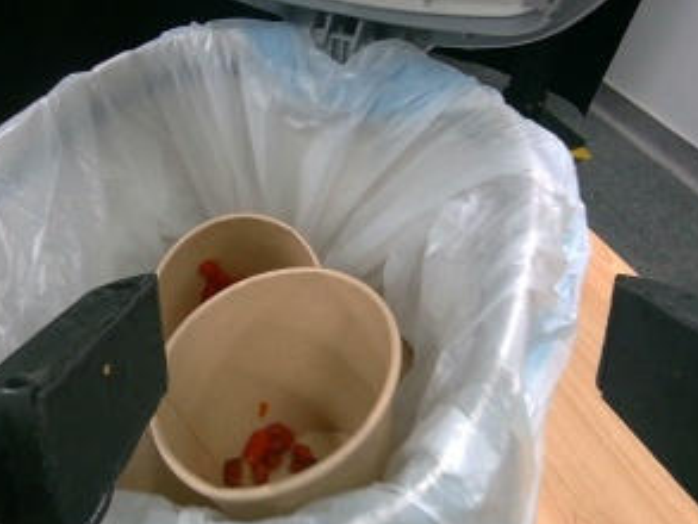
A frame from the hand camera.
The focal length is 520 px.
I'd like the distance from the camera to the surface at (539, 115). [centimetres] 153.0 centimetres
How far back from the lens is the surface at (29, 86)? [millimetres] 1102 millimetres
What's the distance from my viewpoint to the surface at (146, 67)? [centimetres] 22.8 centimetres
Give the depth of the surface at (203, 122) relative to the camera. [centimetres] 24.6 centimetres
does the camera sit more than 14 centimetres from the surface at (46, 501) no
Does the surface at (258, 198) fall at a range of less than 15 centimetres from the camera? no
